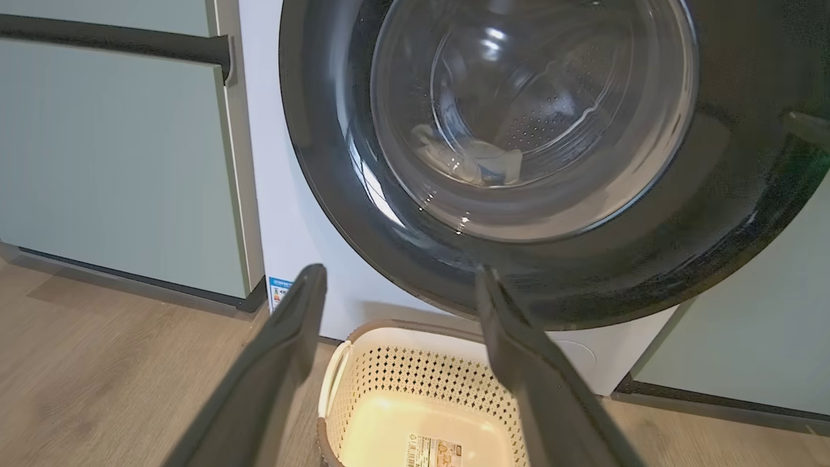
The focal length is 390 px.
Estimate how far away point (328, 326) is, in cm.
66.0
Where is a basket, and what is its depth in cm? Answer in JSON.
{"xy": [420, 434], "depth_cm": 57.1}
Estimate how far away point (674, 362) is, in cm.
56.0
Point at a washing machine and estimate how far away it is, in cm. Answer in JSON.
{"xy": [518, 99], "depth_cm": 40.9}
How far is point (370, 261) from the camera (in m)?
0.493
